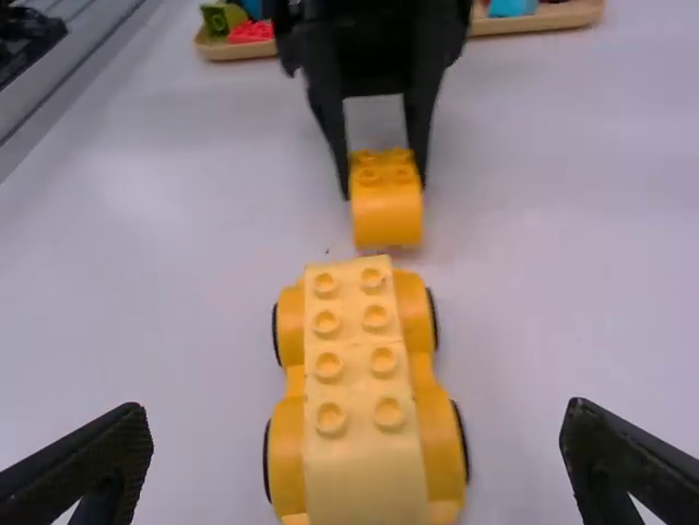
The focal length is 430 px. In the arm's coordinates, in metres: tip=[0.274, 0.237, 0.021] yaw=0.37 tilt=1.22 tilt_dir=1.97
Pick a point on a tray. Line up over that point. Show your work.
Tray: at (214, 54)
Going straight down, the gripper lands at: (360, 462)
Offset right in the image ≈ -0.129 m
Offset up in the image ≈ 0.365 m
Image right, in the arm's axes = (cos(yaw), sin(yaw)) = (cos(0.37), sin(0.37)) = (0.932, 0.362)
Image up, in the arm's axes = (-sin(yaw), cos(yaw)) = (-0.362, 0.932)
Move = offset right × image right + offset up × image up = -0.129 × (0.932, 0.362) + 0.365 × (-0.362, 0.932) = (-0.252, 0.293) m
Goal = tip + move = (0.274, 0.237) + (-0.252, 0.293) = (0.022, 0.530) m
Distance to move = √((-0.252)² + 0.293²) = 0.386 m
Lined up to begin with (within 0.02 m)? 0.386 ≥ 0.02, so no
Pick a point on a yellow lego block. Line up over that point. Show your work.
Yellow lego block: at (384, 179)
Going straight down, the gripper lands at: (360, 462)
Offset right in the image ≈ 0.012 m
Offset up in the image ≈ 0.126 m
Image right, in the arm's axes = (cos(yaw), sin(yaw)) = (cos(0.37), sin(0.37)) = (0.932, 0.362)
Image up, in the arm's axes = (-sin(yaw), cos(yaw)) = (-0.362, 0.932)
Move = offset right × image right + offset up × image up = 0.012 × (0.932, 0.362) + 0.126 × (-0.362, 0.932) = (-0.034, 0.122) m
Goal = tip + move = (0.274, 0.237) + (-0.034, 0.122) = (0.240, 0.359) m
Distance to move = √((-0.034)² + 0.122²) = 0.127 m
Lined up to begin with (within 0.02 m)? 0.127 ≥ 0.02, so no
